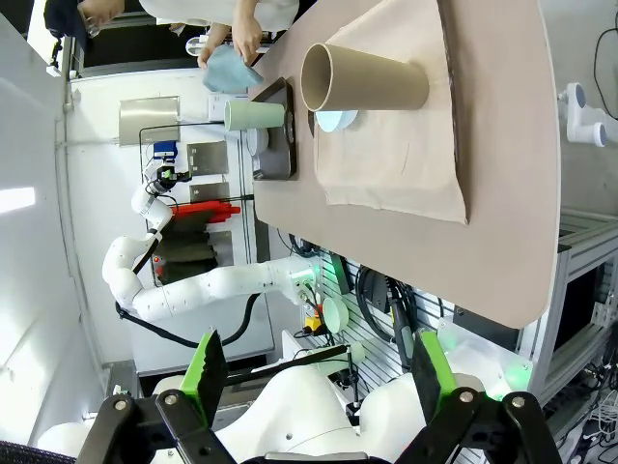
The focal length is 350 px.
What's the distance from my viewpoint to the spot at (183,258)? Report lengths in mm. 4254 millimetres
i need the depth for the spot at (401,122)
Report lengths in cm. 49.9 centimetres
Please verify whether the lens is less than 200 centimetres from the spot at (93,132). No
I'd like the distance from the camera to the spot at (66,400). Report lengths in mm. 2914 millimetres
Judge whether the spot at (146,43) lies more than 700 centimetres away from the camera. No
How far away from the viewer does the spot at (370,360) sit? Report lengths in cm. 98.8 centimetres
